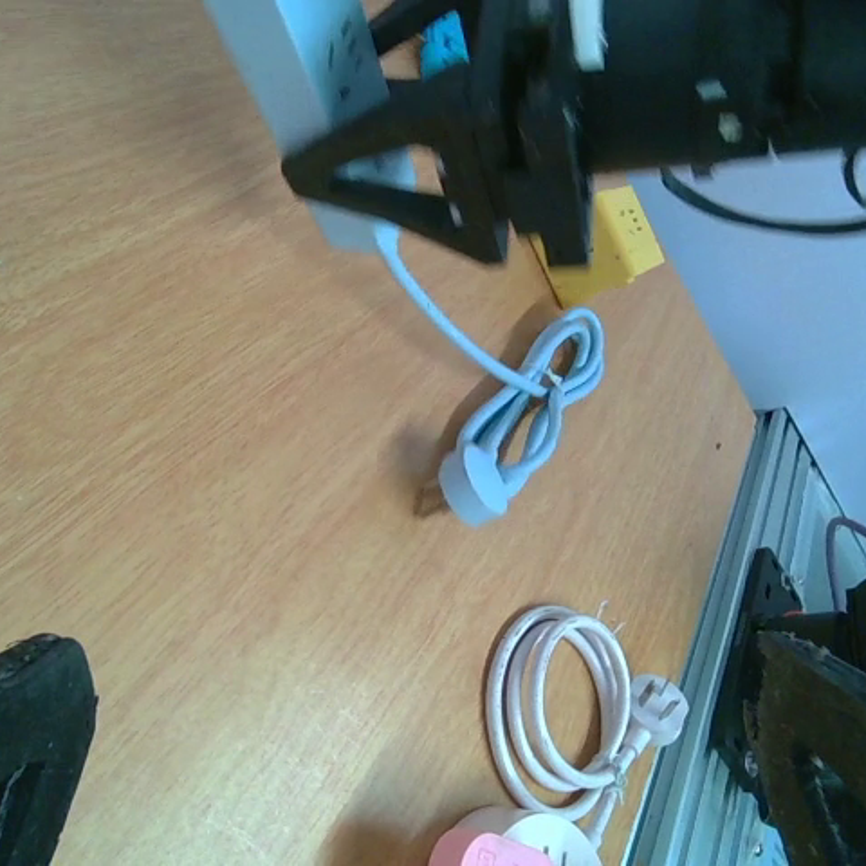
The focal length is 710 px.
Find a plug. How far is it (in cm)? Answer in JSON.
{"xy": [659, 708], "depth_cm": 38.6}
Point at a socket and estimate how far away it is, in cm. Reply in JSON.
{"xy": [305, 62], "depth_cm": 20.5}
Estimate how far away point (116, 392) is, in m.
0.26
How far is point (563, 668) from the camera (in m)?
0.38
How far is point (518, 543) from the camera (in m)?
0.39
